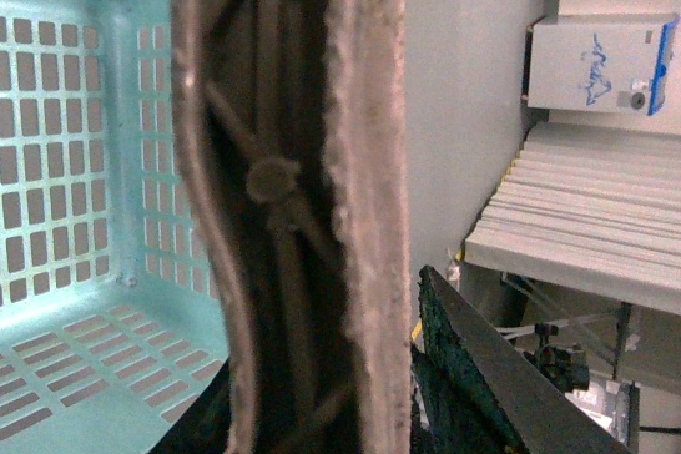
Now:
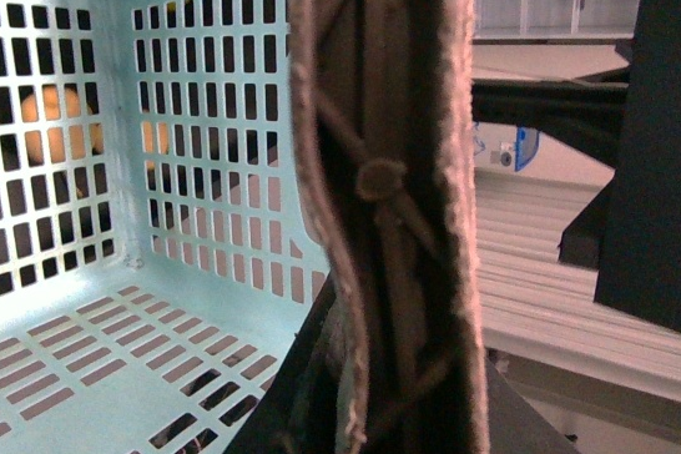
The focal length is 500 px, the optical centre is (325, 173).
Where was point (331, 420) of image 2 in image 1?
on the gripper
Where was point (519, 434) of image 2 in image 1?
on the gripper
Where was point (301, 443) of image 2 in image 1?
on the gripper
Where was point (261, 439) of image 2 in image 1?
on the gripper
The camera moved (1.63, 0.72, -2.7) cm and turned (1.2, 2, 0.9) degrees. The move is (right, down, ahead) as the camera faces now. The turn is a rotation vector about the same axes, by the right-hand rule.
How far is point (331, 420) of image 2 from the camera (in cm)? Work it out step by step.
Same point in image 1: it moves with the camera, so can't triangulate
Depth by eye ≈ 5.9 cm
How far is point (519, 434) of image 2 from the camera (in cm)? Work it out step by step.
Same point in image 1: it moves with the camera, so can't triangulate
Depth by eye ≈ 5.8 cm
